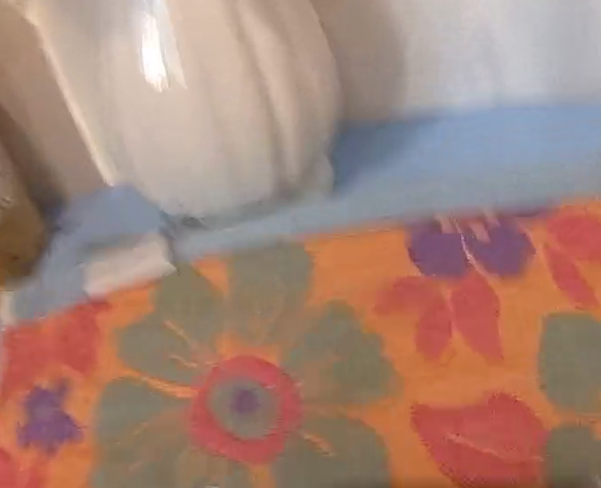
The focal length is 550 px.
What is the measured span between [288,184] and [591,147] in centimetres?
13.7

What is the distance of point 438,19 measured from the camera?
0.246m

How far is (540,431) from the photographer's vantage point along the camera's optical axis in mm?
124

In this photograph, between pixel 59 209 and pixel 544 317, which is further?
pixel 59 209

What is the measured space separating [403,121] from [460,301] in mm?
143

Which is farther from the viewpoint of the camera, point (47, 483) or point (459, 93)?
point (459, 93)

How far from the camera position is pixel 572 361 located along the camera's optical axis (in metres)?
0.135

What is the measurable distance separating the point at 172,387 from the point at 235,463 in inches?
1.37

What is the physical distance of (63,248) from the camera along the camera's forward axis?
26.5 cm

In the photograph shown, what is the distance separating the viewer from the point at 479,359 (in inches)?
5.68

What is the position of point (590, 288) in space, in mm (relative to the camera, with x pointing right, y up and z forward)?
(88, -12, 151)

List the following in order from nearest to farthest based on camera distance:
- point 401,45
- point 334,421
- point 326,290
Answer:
1. point 334,421
2. point 326,290
3. point 401,45

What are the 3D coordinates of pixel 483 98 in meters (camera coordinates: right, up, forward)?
(0.092, 0.079, 0.272)

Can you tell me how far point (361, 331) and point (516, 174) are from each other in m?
0.087

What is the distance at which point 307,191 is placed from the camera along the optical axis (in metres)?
0.215

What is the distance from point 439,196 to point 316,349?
7.3cm

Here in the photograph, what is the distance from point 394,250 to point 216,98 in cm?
7.8

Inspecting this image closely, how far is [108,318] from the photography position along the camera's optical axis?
0.619ft

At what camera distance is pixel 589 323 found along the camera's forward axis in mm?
142

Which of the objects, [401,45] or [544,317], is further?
[401,45]

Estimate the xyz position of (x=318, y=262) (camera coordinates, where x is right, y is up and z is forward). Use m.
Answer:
(0.006, -0.006, 0.183)

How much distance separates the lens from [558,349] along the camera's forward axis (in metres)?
0.139

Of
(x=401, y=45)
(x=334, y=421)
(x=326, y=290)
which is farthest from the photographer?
(x=401, y=45)
